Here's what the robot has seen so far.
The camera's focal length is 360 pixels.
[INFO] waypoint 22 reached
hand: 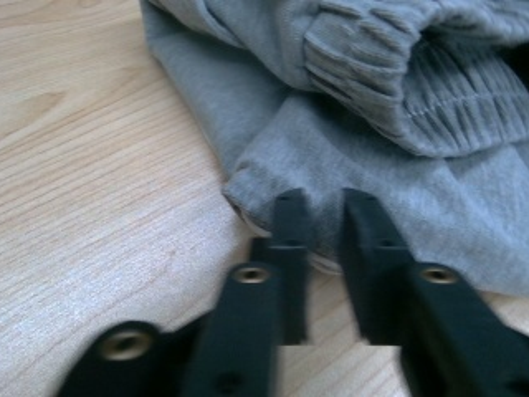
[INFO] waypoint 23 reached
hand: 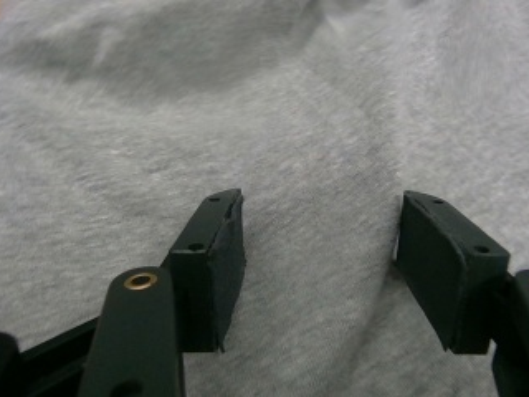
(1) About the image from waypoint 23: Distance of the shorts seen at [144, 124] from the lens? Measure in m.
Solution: approx. 0.138 metres
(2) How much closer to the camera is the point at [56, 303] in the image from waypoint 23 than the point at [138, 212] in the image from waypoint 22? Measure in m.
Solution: 0.042 metres
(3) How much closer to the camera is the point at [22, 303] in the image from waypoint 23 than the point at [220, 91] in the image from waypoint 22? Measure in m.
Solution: 0.056 metres
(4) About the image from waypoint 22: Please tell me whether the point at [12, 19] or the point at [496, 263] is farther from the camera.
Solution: the point at [12, 19]
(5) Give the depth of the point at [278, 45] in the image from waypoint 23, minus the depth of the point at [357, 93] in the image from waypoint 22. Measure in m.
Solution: 0.064 metres
